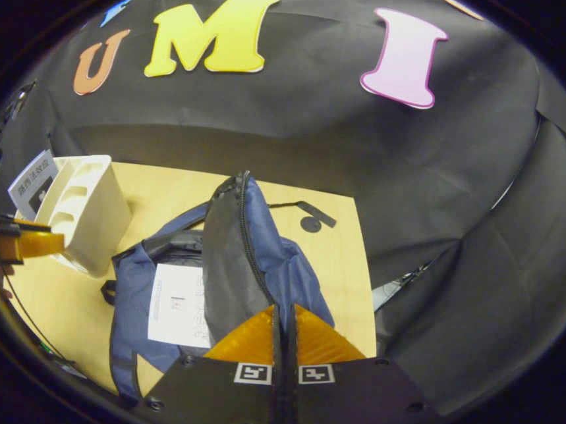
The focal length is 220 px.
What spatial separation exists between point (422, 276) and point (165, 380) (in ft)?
3.293

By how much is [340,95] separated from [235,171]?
1.267 ft

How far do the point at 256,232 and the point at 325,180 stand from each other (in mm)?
495

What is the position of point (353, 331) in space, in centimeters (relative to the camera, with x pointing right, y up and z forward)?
(14.0, -25.9, 34.6)

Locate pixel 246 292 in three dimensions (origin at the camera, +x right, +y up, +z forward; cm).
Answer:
(-2.6, -6.4, 14.1)

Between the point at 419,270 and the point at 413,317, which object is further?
the point at 419,270

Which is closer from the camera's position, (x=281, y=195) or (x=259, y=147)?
(x=259, y=147)

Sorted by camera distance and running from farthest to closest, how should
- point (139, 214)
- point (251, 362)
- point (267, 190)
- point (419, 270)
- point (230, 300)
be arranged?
1. point (419, 270)
2. point (267, 190)
3. point (139, 214)
4. point (230, 300)
5. point (251, 362)

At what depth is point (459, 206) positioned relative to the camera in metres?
0.499

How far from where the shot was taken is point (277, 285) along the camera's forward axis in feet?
0.470

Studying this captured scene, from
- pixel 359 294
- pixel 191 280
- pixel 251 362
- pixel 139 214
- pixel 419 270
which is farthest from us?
pixel 419 270

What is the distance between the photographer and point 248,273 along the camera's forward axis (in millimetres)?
145

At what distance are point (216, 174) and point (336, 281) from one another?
497 mm

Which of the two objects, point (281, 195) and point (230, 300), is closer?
point (230, 300)

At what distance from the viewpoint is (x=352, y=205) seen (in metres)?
0.637

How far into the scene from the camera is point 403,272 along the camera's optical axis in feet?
2.661

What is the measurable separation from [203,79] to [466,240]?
0.944 m

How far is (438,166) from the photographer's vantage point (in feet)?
1.504

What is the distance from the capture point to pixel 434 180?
0.489 m

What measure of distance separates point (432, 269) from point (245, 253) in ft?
2.872

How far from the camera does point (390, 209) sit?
618 mm

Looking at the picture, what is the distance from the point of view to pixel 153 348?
0.802 feet

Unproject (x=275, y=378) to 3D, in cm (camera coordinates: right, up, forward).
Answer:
(-0.3, -7.0, 5.8)
